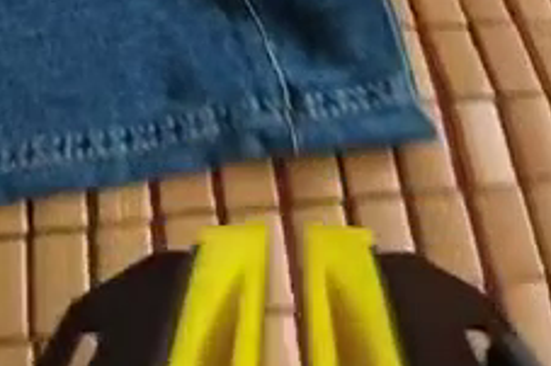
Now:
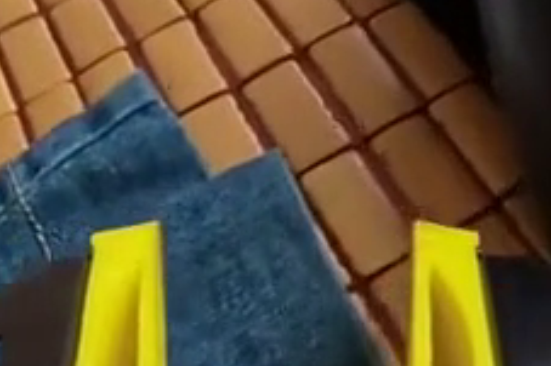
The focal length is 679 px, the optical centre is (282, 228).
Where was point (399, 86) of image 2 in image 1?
out of view
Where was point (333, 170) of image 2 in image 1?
out of view
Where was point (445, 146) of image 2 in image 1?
out of view
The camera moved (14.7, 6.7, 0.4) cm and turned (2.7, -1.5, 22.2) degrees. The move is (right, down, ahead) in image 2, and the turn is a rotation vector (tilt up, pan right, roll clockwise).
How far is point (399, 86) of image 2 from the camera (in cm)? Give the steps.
Same point in image 1: out of view, so can't triangulate
Estimated depth ≈ 22.0 cm
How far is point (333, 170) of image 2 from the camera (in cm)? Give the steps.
Same point in image 1: out of view, so can't triangulate
Estimated depth ≈ 21.2 cm
